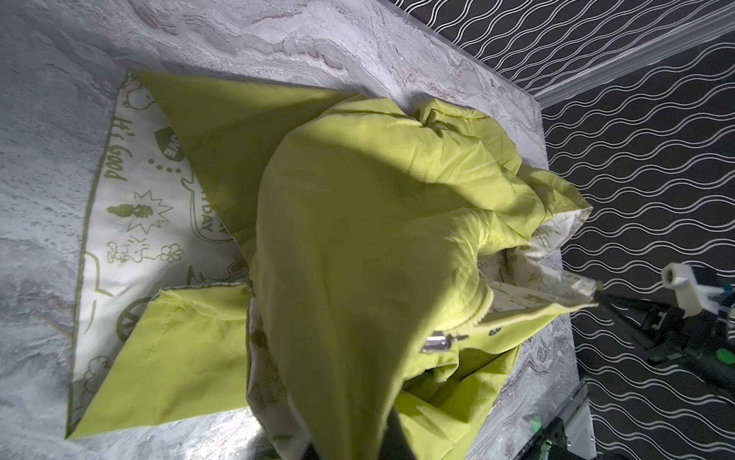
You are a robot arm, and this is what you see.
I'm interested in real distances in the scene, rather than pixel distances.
The point at (536, 126) lies at a distance from the point at (264, 98) of about 740 millimeters.
The camera is separated from the point at (155, 340) by 187 millimeters.
The z-distance from the camera to the point at (494, 45) is 557 millimeters.
Comparing the point at (600, 71) and the point at (93, 304), the smaller distance from the camera belongs to the point at (93, 304).
A string stretched from the point at (589, 172) to the point at (600, 71) would measure 239 millimeters.
Looking through the camera, the point at (264, 98) is about 258 millimeters away.
